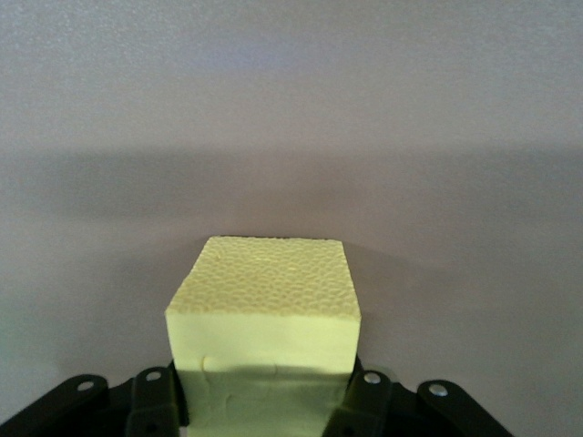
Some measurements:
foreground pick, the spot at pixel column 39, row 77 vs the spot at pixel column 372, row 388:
The spot at pixel column 372, row 388
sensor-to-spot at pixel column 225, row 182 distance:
15 cm
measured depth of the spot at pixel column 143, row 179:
15 cm
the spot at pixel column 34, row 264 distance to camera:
17 cm
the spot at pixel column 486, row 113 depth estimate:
13 cm
